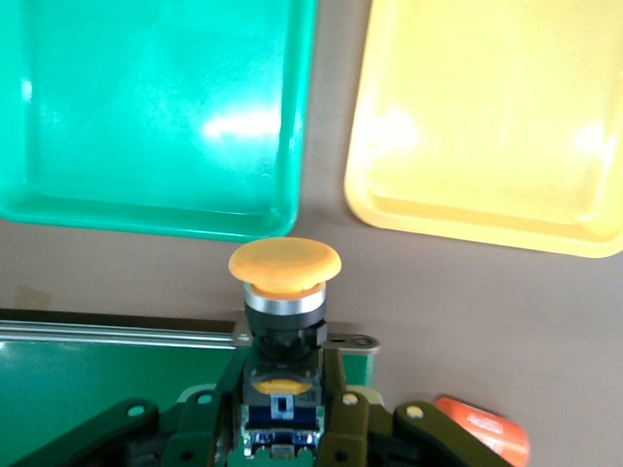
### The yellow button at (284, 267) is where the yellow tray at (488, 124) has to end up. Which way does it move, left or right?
left

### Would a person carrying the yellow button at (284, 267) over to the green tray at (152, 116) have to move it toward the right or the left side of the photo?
left

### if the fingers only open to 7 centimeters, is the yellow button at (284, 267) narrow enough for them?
yes

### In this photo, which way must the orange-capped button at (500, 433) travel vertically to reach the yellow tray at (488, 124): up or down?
up

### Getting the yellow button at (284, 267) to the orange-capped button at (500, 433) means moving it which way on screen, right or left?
right

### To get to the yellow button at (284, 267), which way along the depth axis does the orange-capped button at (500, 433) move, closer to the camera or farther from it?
closer

